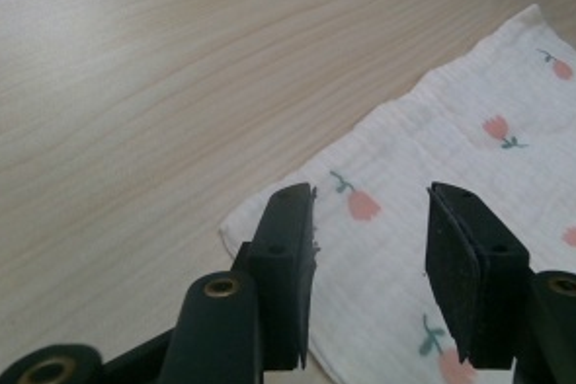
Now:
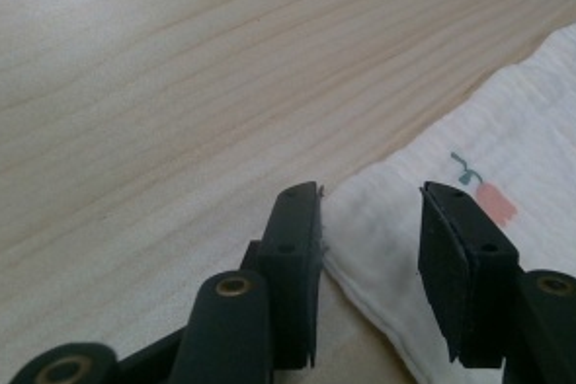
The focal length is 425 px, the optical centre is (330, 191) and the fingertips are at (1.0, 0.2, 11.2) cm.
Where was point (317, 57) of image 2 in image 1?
[236, 109]
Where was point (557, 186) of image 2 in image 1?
[414, 189]
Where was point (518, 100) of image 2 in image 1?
[391, 127]
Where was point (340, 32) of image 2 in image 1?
[256, 87]
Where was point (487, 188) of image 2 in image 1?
[358, 194]
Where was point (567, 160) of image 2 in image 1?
[426, 169]
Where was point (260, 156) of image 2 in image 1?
[189, 185]
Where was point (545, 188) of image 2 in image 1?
[405, 191]
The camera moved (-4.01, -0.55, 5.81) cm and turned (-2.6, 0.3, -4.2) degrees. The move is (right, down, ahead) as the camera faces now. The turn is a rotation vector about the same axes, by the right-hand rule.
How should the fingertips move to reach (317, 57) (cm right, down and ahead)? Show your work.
Match in image 1: (236, 109)
Lens distortion: small
Without the rotation = (236, 109) rotated by (2.6, -0.3, 4.2) degrees = (240, 82)
Disparity in x = 240 - 317 = -77 px
Pixels from centre = 240 - 330 = -90 px
Depth = (focal length · move right - pixels from centre · move ahead) / disparity = (425 · (-4.01) - (-90) · 5.81) / (-77) = (-1704.25 - (-522.9)) / (-77) = -1181.35 / (-77) = 15.3 cm
Right of the camera = (x - centre x) · depth / focal length = (317 - 330) · 15.3 / 425 = -0.5 cm
Down from the camera = (y - centre y) · depth / focal length = (57 - 191) · 15.3 / 425 = -4.8 cm
Offset = (right, down, depth) - fingertips = (-0.5, -4.8, 15.3) - (1.0, 0.2, 11.2) = (-1.5, -5.0, 4.1) cm
If I closed now, would that point be between the fingertips? no
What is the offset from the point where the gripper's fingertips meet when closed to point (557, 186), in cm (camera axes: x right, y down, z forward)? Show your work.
Match in image 1: (414, 189)
Lens distortion: small
Without the rotation = (414, 189) rotated by (2.6, -0.3, 4.2) degrees = (412, 176)
Disparity in x = 412 - 557 = -145 px
Pixels from centre = 412 - 330 = 82 px
Depth = (focal length · move right - pixels from centre · move ahead) / disparity = (425 · (-4.01) - 82 · 5.81) / (-145) = (-1704.25 - 476.42) / (-145) = -2180.67 / (-145) = 15.0 cm
Right of the camera = (x - centre x) · depth / focal length = (557 - 330) · 15.0 / 425 = 8.0 cm
Down from the camera = (y - centre y) · depth / focal length = (186 - 191) · 15.0 / 425 = -0.2 cm
Offset = (right, down, depth) - fingertips = (8.0, -0.2, 15.0) - (1.0, 0.2, 11.2) = (7.0, -0.4, 3.8) cm
If I closed now, would that point be between the fingertips? no
